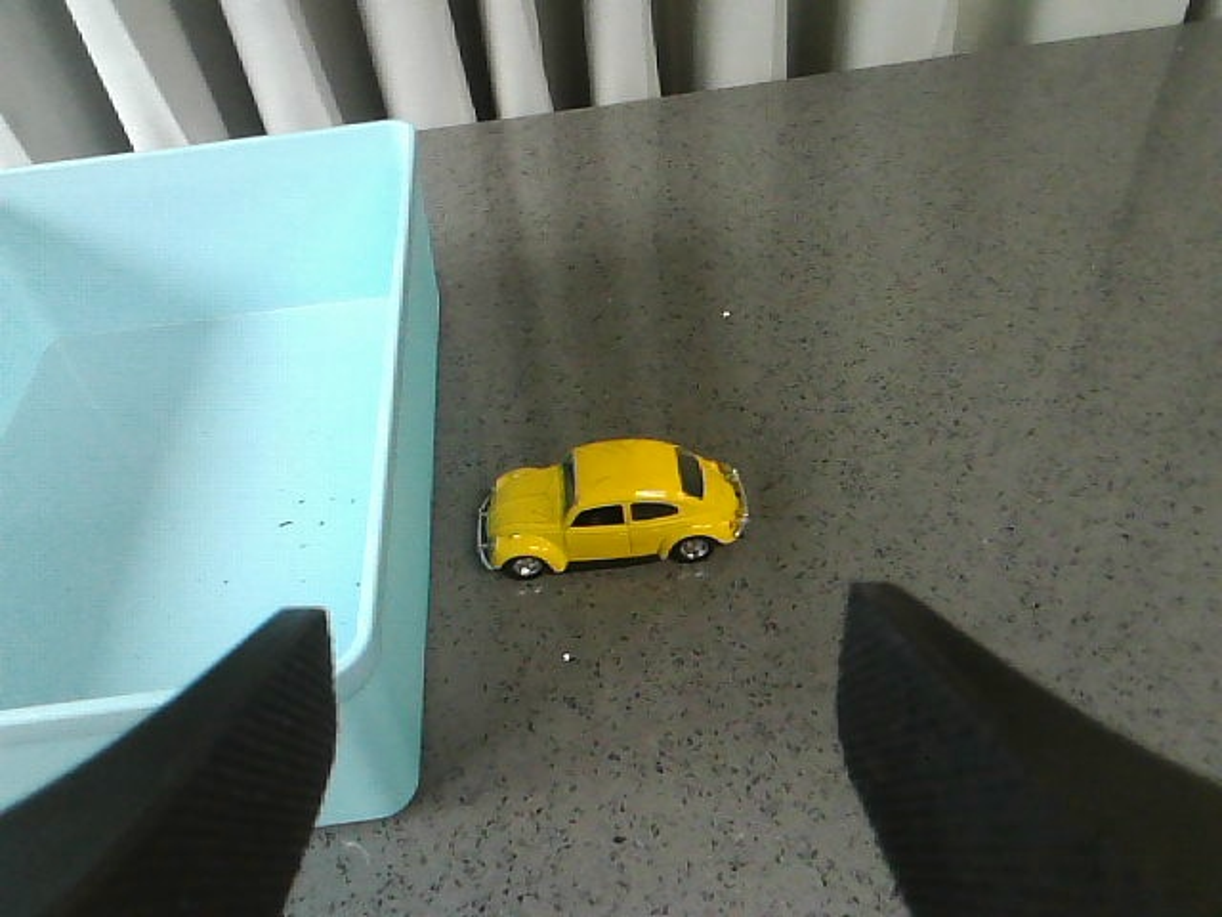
For the large shallow light blue box at 218,310 to get to the yellow beetle at 621,497, it must be dragged across the image to the right.
The way the large shallow light blue box at 218,310 must go, vertically in the frame, to land at the yellow beetle at 621,497 is down.
